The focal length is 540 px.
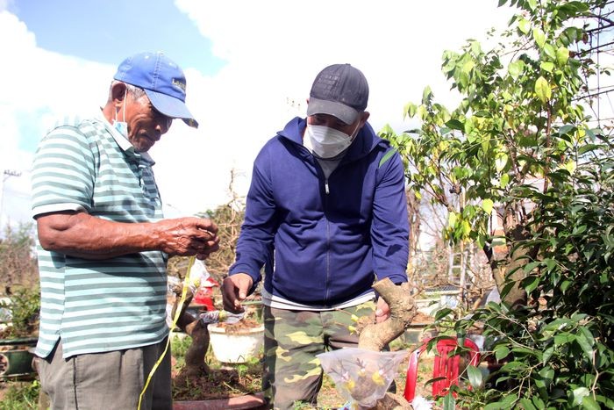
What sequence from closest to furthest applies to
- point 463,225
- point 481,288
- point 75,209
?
1. point 75,209
2. point 463,225
3. point 481,288

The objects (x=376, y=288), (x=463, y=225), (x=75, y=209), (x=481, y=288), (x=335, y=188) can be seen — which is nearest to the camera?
(x=75, y=209)

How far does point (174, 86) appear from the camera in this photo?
2.08 metres

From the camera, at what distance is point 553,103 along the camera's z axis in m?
2.98

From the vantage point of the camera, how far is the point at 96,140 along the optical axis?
190cm

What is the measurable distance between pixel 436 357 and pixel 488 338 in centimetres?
171

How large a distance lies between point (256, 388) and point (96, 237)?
3.37 m

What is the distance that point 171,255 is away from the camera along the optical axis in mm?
2086

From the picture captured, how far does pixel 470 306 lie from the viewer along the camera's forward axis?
570cm

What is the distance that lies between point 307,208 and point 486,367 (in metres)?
1.90

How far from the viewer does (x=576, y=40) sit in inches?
112

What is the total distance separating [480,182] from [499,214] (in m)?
0.38

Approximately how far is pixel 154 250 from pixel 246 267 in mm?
603

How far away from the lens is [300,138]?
2.55m

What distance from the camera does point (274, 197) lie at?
102 inches

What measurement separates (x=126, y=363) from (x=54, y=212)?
0.58m

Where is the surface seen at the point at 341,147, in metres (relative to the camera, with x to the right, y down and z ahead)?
(0.16, -0.27, 2.49)

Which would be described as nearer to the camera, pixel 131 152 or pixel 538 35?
pixel 131 152

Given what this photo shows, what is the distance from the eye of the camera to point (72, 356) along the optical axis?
1794mm

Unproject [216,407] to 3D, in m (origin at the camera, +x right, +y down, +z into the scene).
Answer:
(-0.66, 1.47, 3.93)

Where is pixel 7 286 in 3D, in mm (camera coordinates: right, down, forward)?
(-2993, 815, 5391)

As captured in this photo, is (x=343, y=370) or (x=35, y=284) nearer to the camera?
(x=343, y=370)
